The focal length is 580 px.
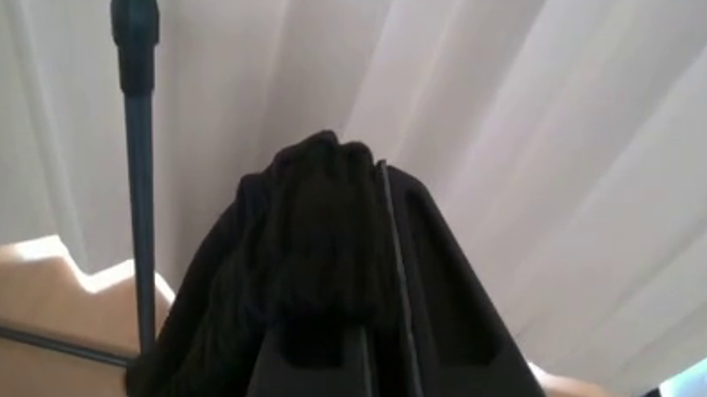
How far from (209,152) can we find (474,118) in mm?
398

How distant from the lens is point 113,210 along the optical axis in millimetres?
1041

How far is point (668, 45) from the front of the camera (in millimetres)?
659

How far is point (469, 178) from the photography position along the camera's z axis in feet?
2.783

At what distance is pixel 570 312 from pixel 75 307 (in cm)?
94.3

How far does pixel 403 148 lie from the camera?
854mm

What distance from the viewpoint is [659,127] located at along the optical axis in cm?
74.2

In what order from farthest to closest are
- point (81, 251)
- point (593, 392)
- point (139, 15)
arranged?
point (593, 392) → point (81, 251) → point (139, 15)

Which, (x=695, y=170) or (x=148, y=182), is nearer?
(x=148, y=182)

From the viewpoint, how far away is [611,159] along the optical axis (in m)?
0.792

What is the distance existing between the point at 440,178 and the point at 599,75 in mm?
255

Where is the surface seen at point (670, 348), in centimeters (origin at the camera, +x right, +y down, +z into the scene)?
(59.2, 28.0, 110.9)

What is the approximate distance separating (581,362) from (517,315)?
0.685ft

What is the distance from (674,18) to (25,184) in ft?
3.368

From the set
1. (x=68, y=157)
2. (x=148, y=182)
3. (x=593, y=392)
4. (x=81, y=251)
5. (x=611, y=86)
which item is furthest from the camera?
(x=593, y=392)

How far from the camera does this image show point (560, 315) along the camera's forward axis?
3.574ft

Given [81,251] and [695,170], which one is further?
[81,251]

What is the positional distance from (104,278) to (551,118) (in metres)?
0.909

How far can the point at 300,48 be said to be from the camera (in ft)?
2.527

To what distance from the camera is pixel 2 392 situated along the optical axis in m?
0.966

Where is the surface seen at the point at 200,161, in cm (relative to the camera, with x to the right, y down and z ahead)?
(-23.9, -5.8, 89.3)

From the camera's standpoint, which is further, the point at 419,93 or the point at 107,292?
the point at 107,292

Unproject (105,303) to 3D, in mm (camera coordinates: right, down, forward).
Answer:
(-496, 210, 1131)
